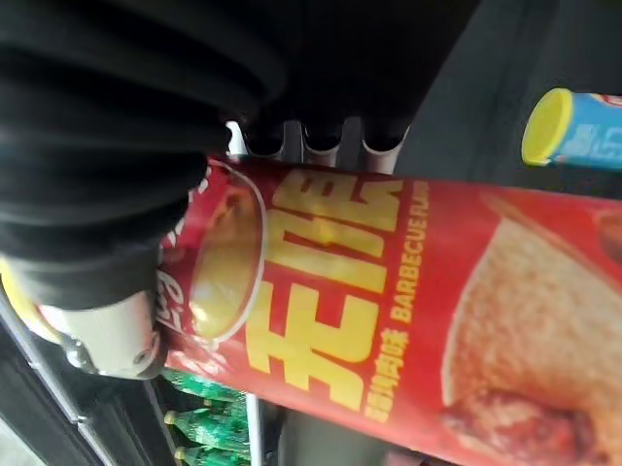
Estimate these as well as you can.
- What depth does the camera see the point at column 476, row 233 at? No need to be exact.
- 7 cm
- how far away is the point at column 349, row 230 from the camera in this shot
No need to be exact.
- 8 cm
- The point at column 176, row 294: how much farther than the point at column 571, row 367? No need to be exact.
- 2 cm
